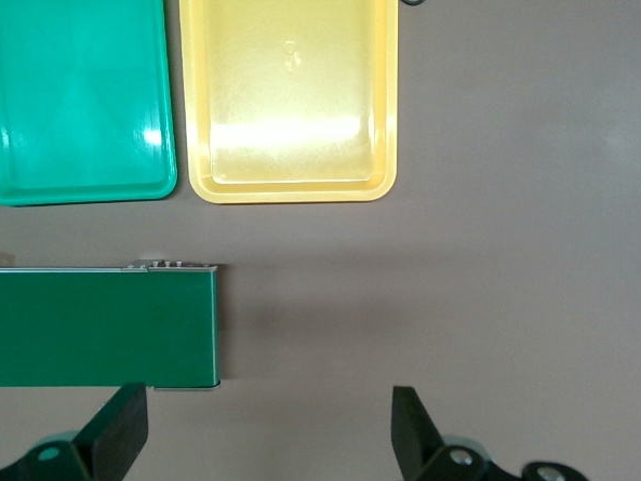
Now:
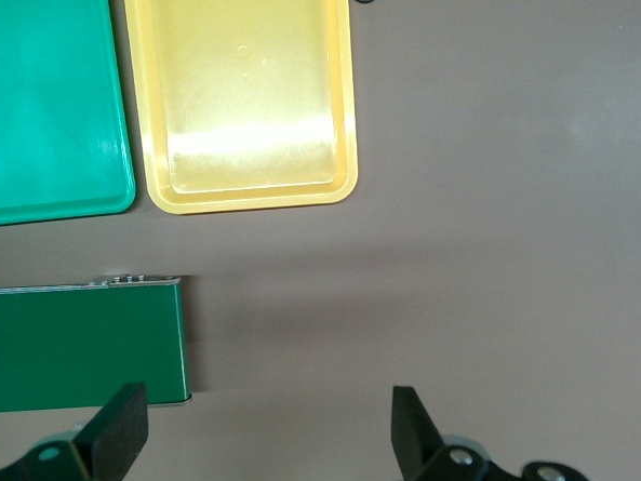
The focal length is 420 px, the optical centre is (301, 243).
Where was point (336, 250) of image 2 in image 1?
[369, 247]
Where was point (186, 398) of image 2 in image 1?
[215, 384]
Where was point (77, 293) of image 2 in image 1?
[116, 275]
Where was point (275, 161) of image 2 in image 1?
[314, 157]
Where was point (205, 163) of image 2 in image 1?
[246, 155]
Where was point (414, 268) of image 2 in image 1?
[444, 270]
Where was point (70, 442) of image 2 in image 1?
on the gripper
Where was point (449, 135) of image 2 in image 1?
[487, 140]
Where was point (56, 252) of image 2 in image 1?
[95, 234]
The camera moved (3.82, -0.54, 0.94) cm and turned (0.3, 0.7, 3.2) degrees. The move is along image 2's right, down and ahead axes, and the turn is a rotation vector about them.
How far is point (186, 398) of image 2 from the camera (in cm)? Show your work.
In image 1: (215, 384)
Lens distortion: small
With the camera's turn undone = (215, 384) rotated by (-0.3, -0.7, -3.2) degrees = (218, 392)
Shift in x = 218 − 186 = 32 px
Pixels from centre = 218 − 301 = -83 px
Depth = (focal length × move right − pixels from centre × move ahead) / shift = (420 × 3.82 − (-83) × 0.94) / 32 = (1604.4 − (-78.02)) / 32 = 1682.42 / 32 = 52.6 cm
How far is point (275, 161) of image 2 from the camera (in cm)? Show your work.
In image 1: (314, 157)
Lens distortion: small
With the camera's turn undone = (314, 157) rotated by (-0.3, -0.7, -3.2) degrees = (304, 159)
Shift in x = 304 − 275 = 29 px
Pixels from centre = 304 − 301 = 3 px
Depth = (focal length × move right − pixels from centre × move ahead) / shift = (420 × 3.82 − 3 × 0.94) / 29 = (1604.4 − 2.82) / 29 = 1601.58 / 29 = 55.2 cm
